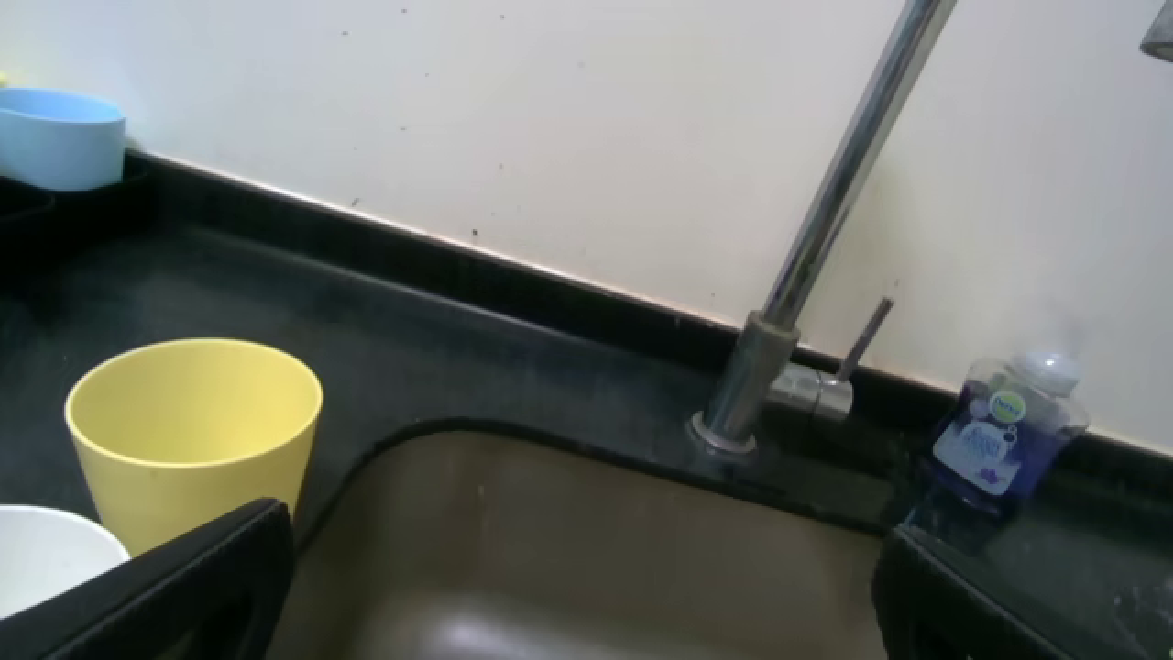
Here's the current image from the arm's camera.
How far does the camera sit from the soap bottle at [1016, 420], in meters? 0.462m
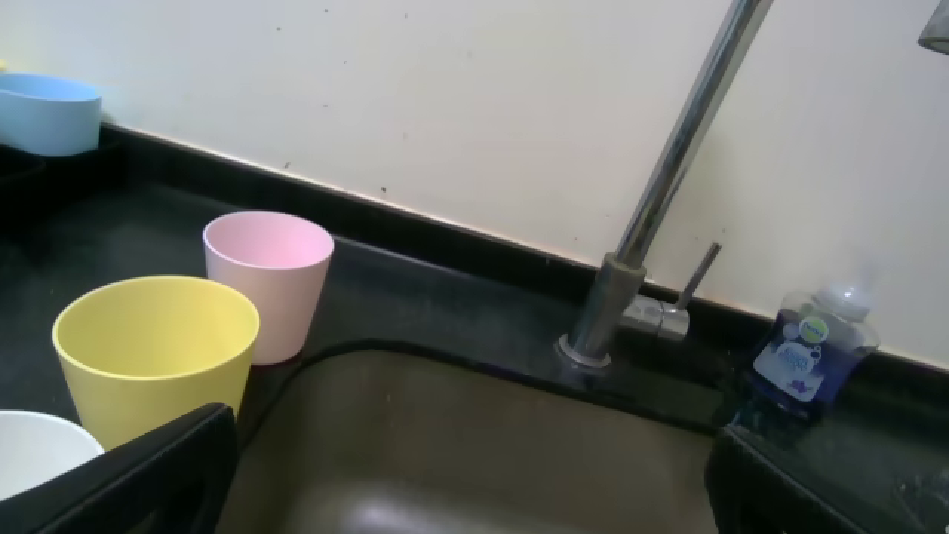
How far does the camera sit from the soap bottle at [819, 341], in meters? 0.463m
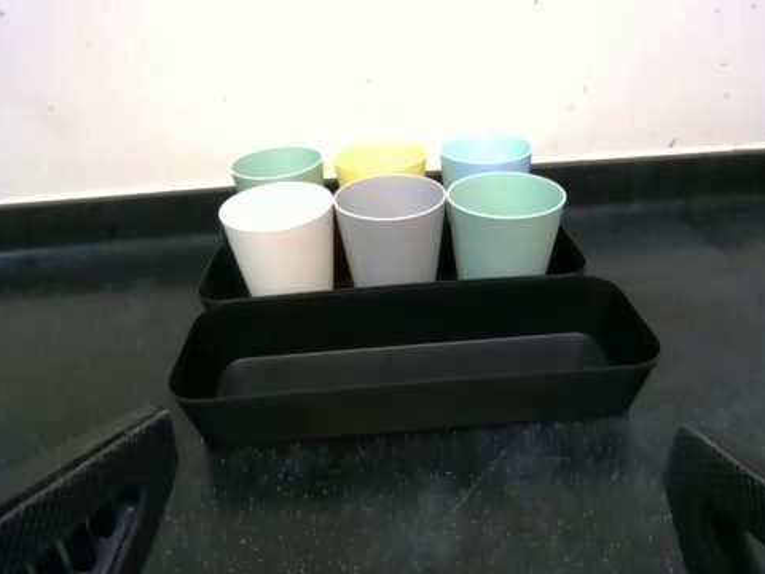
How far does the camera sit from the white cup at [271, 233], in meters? 0.336m
